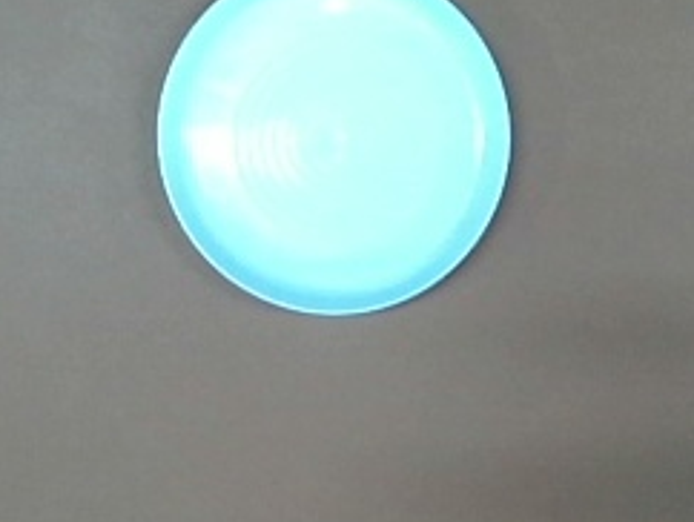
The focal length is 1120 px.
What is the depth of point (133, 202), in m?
0.602
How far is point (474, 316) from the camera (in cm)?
61.7
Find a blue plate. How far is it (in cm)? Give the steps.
Pixel: (336, 119)
Endpoints: (159, 136), (509, 136)
Size in the image = 509 - 159 = 350 px
Actual size ~ 18.5 cm
Distance from the camera = focal length * actual size / size in the image = 1120 * 18.5 / 350 = 59.2 cm
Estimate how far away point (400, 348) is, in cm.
61.7
